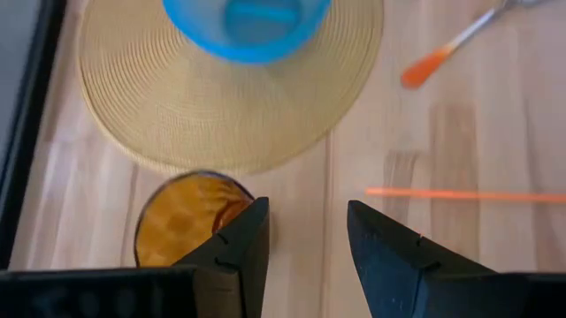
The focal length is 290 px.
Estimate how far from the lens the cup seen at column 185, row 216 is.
Approx. 7.4 inches
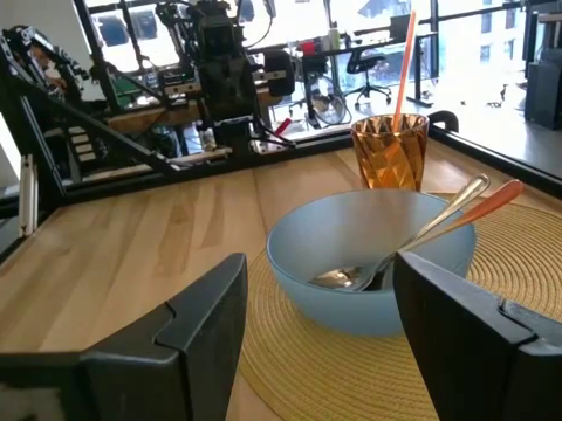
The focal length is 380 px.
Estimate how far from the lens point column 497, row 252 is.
Approx. 14.6 inches
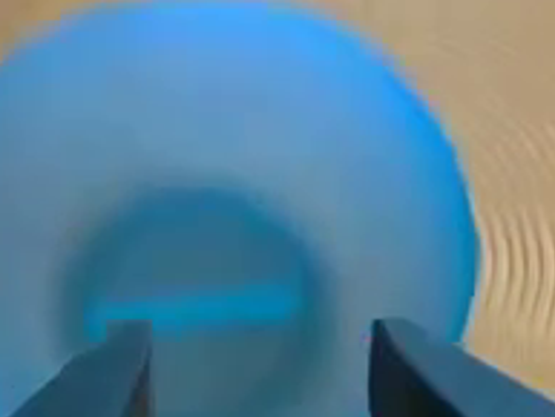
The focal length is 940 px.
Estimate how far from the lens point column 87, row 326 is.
Approx. 13.0 inches
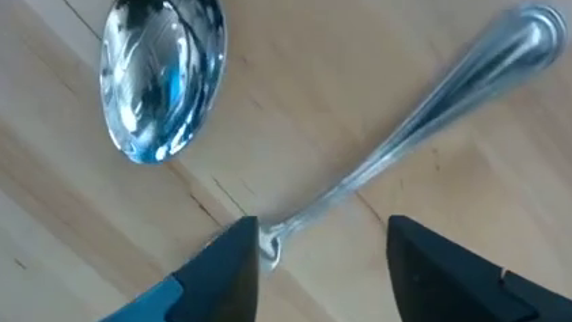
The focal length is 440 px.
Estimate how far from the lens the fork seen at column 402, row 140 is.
Approx. 6.4 inches
